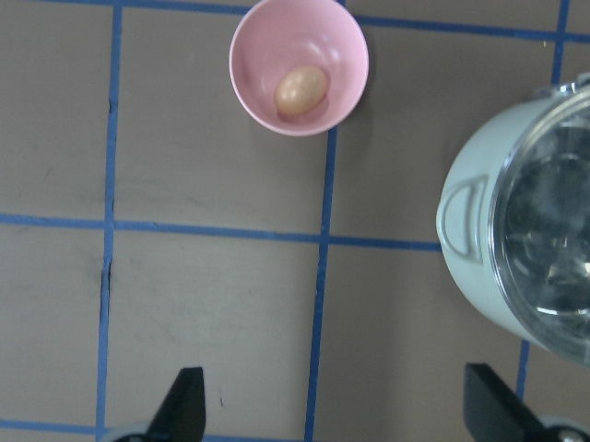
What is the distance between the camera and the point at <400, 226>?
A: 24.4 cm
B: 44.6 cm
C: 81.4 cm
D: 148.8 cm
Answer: B
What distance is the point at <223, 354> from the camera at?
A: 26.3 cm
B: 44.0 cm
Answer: B
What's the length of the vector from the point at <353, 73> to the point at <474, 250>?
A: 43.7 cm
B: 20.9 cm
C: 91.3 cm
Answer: B
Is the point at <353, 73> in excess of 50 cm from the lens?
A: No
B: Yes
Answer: A
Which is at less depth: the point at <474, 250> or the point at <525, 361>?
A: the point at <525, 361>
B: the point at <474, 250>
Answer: B
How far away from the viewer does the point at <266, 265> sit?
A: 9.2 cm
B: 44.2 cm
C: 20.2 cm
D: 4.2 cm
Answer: B
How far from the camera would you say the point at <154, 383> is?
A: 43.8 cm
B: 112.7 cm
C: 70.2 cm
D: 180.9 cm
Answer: A
